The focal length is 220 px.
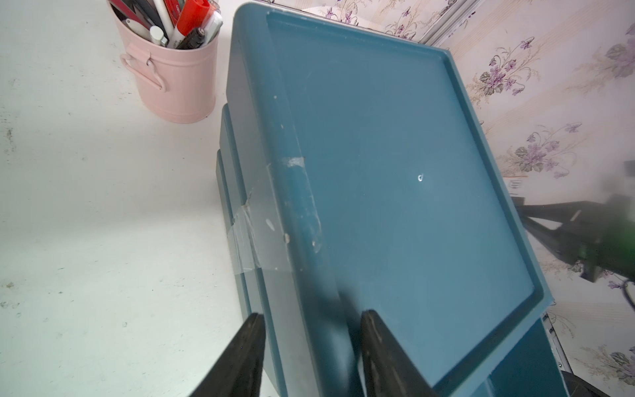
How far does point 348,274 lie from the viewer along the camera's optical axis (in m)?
0.106

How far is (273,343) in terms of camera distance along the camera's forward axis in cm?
12.1

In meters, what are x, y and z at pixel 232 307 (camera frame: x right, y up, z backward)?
(-0.097, -0.126, -0.268)

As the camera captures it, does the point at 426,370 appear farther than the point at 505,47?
No

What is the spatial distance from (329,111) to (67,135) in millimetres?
310

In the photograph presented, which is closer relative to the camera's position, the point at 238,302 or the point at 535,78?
the point at 238,302

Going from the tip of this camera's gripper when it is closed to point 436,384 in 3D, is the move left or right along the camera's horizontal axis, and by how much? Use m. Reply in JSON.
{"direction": "right", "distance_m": 0.061}

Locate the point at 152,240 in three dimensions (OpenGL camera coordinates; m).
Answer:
(-0.184, -0.048, -0.254)

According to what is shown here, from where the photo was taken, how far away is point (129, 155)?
0.268 m

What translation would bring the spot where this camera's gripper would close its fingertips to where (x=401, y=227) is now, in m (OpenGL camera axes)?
(0.051, 0.033, -0.034)

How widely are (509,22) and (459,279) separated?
2.413ft

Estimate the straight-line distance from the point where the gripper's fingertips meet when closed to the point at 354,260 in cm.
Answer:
3.2

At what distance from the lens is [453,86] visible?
0.200 m

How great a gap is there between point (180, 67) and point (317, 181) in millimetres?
208

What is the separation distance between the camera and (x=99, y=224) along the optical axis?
9.41 inches

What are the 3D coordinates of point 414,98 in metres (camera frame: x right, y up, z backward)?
(0.077, 0.069, -0.169)

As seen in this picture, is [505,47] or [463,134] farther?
[505,47]

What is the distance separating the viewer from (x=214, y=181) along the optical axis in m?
0.299

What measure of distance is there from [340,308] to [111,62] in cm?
39.6

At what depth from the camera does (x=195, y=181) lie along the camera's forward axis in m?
0.290

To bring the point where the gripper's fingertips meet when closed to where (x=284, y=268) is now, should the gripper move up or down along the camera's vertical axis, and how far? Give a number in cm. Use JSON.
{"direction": "up", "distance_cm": 2.2}

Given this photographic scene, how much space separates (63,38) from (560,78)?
2.937 feet

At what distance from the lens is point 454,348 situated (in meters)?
0.122

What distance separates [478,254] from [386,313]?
9.0 centimetres

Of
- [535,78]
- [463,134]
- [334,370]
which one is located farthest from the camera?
[535,78]

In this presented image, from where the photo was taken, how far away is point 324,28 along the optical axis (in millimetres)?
140

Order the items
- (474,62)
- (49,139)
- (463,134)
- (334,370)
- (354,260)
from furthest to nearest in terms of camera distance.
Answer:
(474,62), (49,139), (463,134), (354,260), (334,370)
